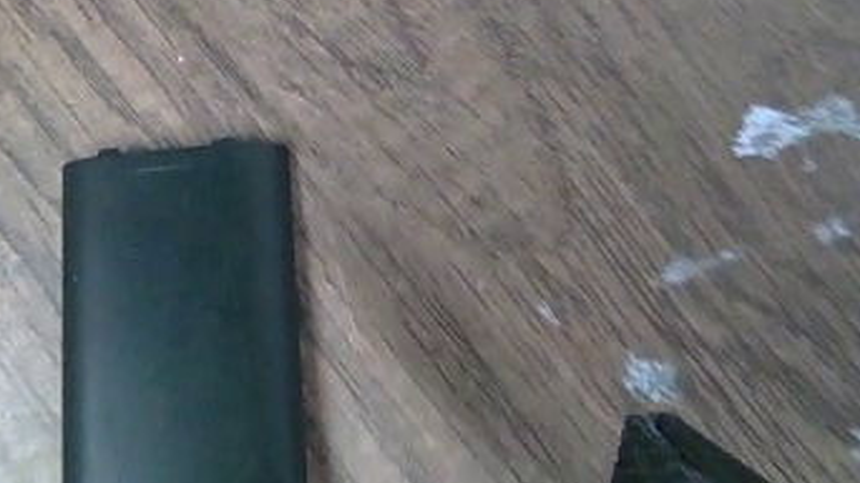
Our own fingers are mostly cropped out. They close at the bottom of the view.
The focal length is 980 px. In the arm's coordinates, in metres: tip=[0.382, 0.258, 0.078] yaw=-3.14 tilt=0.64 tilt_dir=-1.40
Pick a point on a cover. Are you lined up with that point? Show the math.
Cover: pixel (182, 343)
Going straight down, the gripper lands at: (359, 412)
Error right in the image ≈ -0.027 m
Error up in the image ≈ 0.011 m
Image right, in the arm's axes = (cos(yaw), sin(yaw)) = (cos(-3.14), sin(-3.14)) = (-1.000, -0.002)
Image up, in the arm's axes = (-sin(yaw), cos(yaw)) = (0.002, -1.000)
Move = error right * image right + error up * image up = -0.027 * (-1.000, -0.002) + 0.011 * (0.002, -1.000) = (0.027, -0.011) m
New position = tip + move = (0.382, 0.258) + (0.027, -0.011) = (0.409, 0.247) m
Length of the move = sqrt(0.027^2 + (-0.011)^2) = 0.029 m
Lined up (within 0.02 m)? 0.029 >= 0.02, so no
